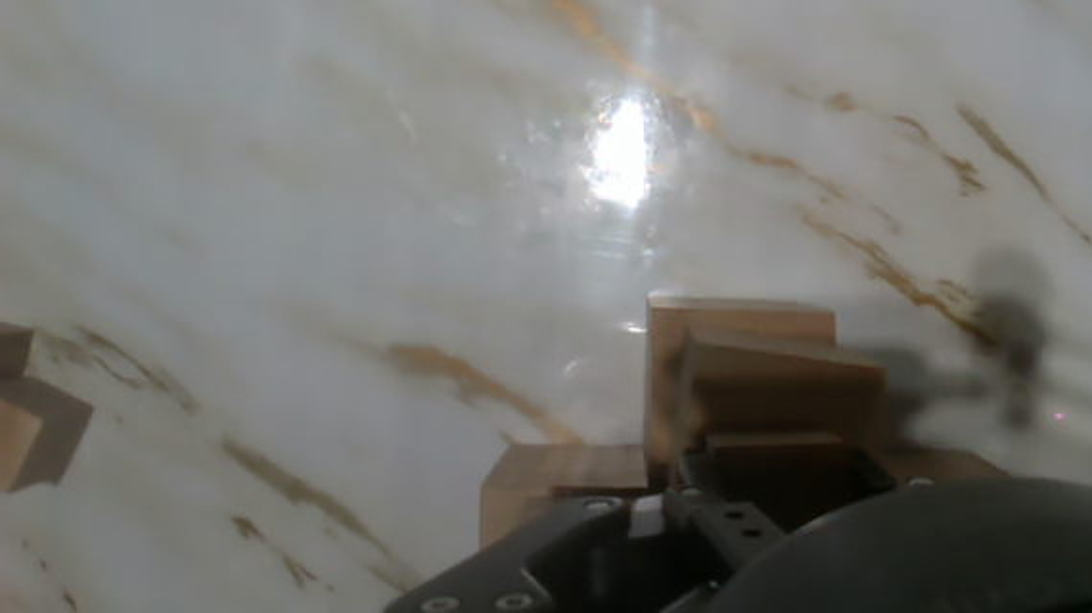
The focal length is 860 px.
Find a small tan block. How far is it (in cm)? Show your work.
Location: (45, 414)
Edge pixels: (45, 384), (45, 481)
Apparent size = 481 - 384 = 97 px
Physical size: about 3.7 cm
Distance from the camera = focal length * physical size / apparent size = 860 * 3.7 / 97 = 32.8 cm
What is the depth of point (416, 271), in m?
0.34
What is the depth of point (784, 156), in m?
0.33
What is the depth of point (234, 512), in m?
0.34
